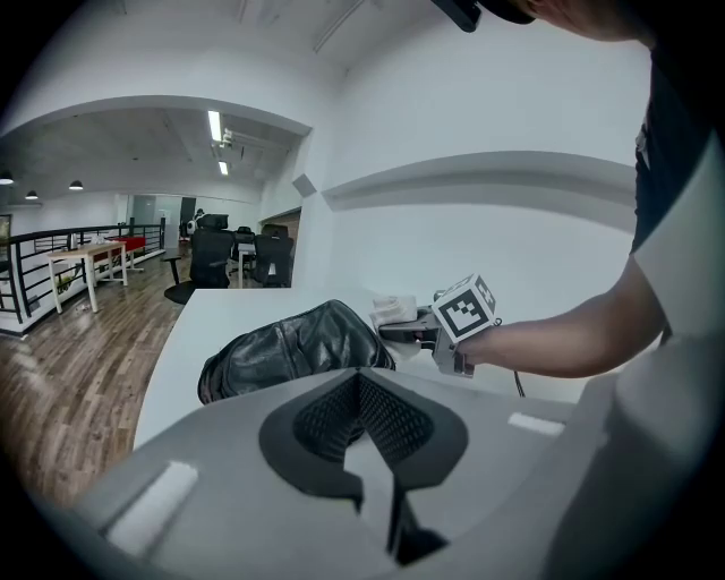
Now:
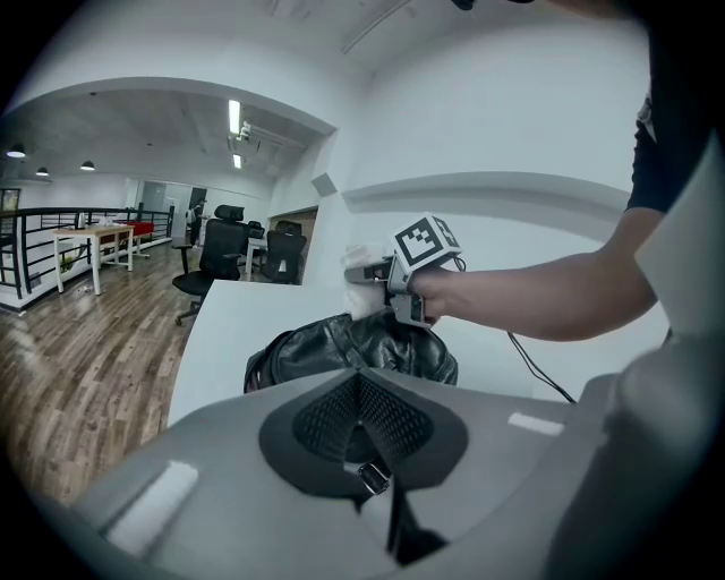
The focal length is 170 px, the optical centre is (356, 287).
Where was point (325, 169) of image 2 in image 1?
[303, 170]
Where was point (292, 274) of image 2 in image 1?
[283, 277]
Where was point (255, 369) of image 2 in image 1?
[208, 371]
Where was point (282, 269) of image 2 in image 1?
[272, 272]
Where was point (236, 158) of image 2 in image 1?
[222, 164]
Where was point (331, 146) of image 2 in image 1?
[308, 147]
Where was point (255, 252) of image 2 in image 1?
[245, 257]
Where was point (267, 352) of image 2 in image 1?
[222, 355]
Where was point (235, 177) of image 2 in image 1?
[222, 184]
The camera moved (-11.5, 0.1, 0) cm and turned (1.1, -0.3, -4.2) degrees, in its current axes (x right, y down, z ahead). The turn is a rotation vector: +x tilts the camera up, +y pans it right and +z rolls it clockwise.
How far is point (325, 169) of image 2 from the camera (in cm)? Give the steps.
In image 1: (303, 170)
Lens distortion: too large to triangulate
Depth: about 139.0 cm
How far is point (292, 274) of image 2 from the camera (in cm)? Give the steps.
In image 1: (283, 277)
Lens distortion: small
With the camera's turn undone = (283, 277) rotated by (-1.1, 0.3, 4.2) degrees = (285, 275)
Parallax in x = 285 - 292 = -7 px, too small to triangulate
Depth: about 232.9 cm
